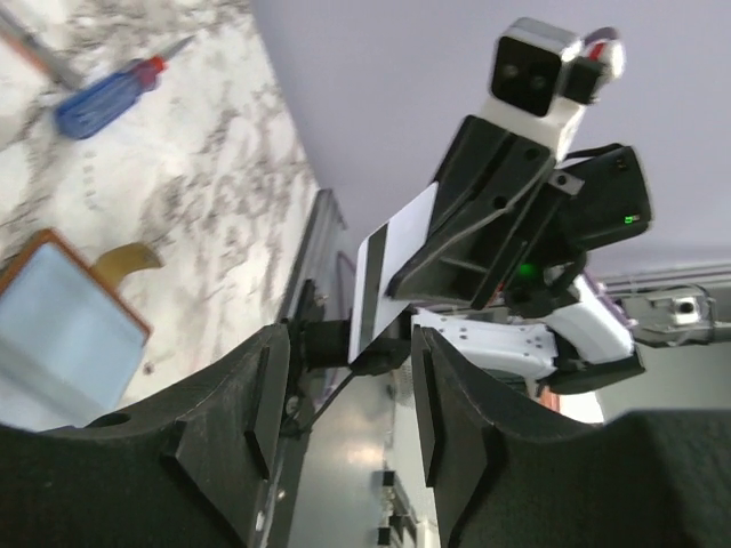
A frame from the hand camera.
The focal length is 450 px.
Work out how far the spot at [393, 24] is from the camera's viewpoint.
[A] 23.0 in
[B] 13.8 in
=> [A] 23.0 in
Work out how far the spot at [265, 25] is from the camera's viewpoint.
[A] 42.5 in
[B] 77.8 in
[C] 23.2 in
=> [C] 23.2 in
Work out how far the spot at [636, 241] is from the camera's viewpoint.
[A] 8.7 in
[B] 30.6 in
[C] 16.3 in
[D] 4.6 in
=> [B] 30.6 in
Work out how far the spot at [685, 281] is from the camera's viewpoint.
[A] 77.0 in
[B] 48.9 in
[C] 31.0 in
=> [C] 31.0 in
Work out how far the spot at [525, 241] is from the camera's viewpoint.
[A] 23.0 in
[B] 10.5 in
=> [B] 10.5 in
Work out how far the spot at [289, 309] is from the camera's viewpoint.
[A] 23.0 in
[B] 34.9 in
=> [A] 23.0 in
